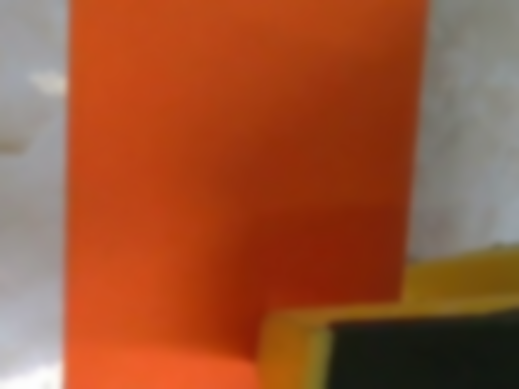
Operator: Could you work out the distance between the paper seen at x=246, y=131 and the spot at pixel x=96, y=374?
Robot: About 6.4 cm.
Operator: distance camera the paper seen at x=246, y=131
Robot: About 15.6 cm.
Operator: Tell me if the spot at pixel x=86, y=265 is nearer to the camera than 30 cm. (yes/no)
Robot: Yes.
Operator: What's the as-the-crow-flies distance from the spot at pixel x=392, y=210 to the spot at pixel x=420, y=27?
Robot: About 5.3 cm.
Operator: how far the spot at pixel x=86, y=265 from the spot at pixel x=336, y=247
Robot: About 7.6 cm.
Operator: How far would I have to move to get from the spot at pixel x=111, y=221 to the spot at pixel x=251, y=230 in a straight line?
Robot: About 3.9 cm.
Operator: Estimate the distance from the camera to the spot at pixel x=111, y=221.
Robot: About 13.4 cm.
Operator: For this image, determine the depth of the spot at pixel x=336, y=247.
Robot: About 18.4 cm.
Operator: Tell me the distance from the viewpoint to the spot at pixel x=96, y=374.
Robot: About 13.7 cm.
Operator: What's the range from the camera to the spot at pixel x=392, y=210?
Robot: About 20.0 cm.
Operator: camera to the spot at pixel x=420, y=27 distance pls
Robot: About 19.9 cm.
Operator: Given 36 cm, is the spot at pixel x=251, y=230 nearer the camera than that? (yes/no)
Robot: Yes.
